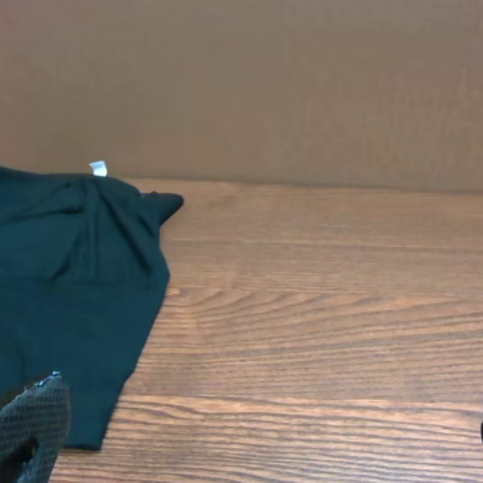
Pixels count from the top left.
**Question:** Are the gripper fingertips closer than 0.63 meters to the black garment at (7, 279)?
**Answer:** Yes.

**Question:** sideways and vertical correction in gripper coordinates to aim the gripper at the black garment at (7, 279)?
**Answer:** 0.214 meters to the left, 0.104 meters down.

